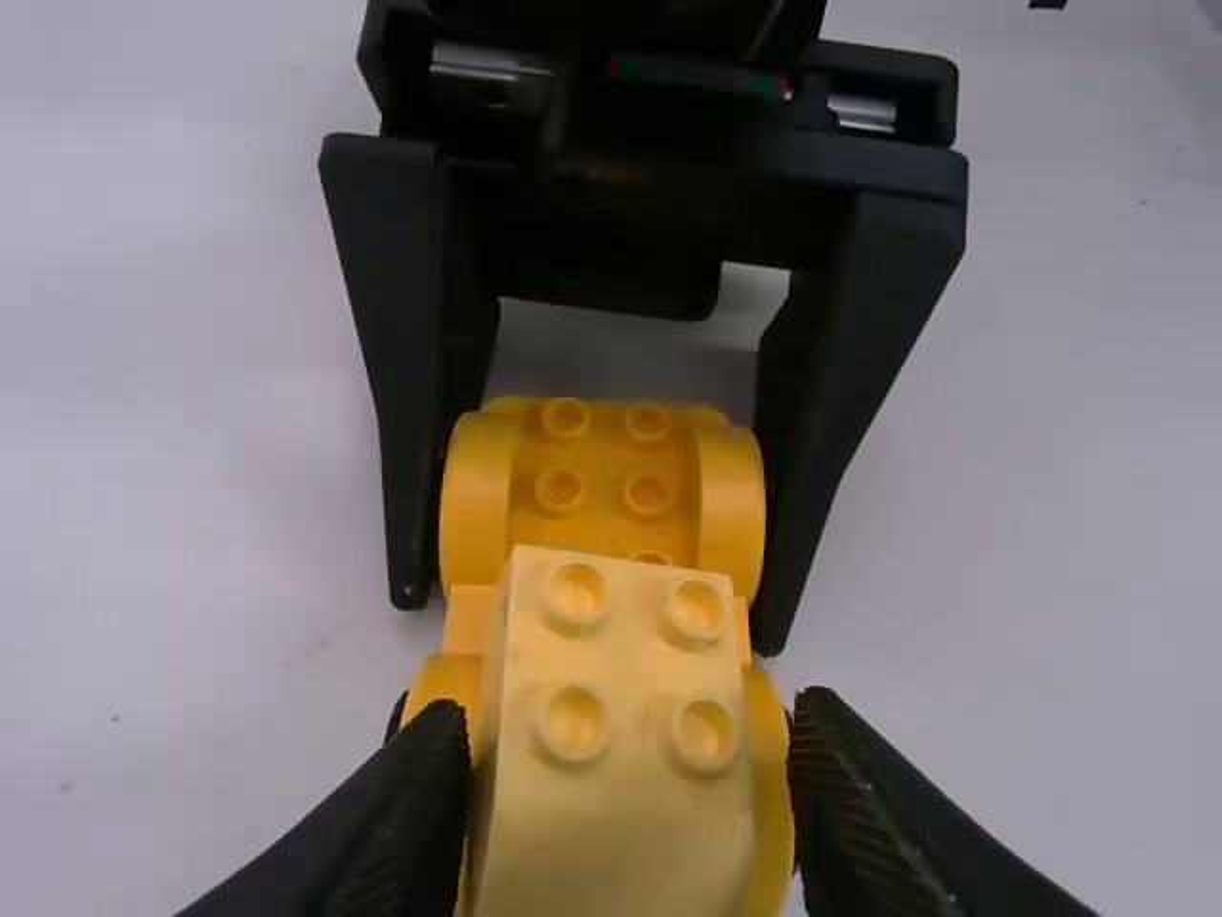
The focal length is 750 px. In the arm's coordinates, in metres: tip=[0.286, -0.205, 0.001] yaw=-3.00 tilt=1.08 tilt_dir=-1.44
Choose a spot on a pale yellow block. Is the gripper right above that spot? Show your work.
Pale yellow block: pixel (608, 805)
Spot straight below the gripper: (631, 736)
Error right in the picture ≈ -0.003 m
Error up in the picture ≈ -0.010 m
Picture right, in the arm's axes = (cos(yaw), sin(yaw)) = (cos(-3.00), sin(-3.00)) = (-0.990, -0.141)
Picture up, in the arm's axes = (-sin(yaw), cos(yaw)) = (0.141, -0.990)
Move = error right · picture right + error up · picture up = -0.003 · (-0.990, -0.141) + (-0.010) · (0.141, -0.990) = (0.002, 0.010) m
New position = tip + move = (0.286, -0.205) + (0.002, 0.010) = (0.288, -0.195) m
Length of the move = √(0.002² + 0.010²) = 0.010 m
Lined up (within 0.02 m)? 0.010 < 0.02, so yes
